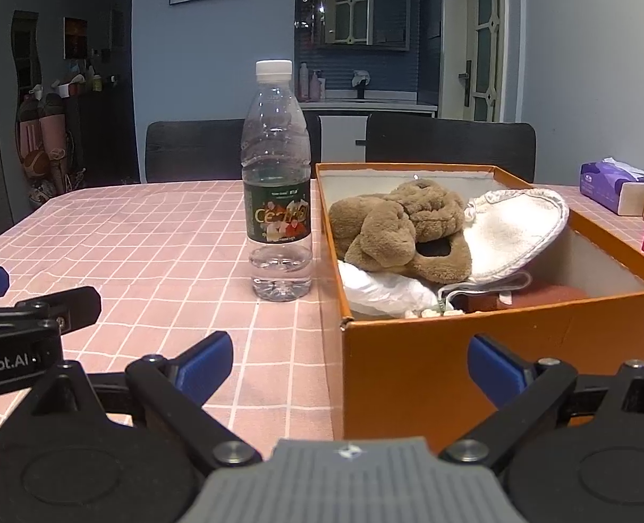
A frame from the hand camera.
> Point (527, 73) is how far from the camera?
111.3 centimeters.
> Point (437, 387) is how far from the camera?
17.8 centimeters.
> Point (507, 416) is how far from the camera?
6.6 centimeters.
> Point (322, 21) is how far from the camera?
221.5 centimeters.
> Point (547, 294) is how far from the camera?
28.3 centimeters.
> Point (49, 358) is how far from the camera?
12.2 centimeters.
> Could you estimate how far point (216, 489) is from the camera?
4.9 centimeters.
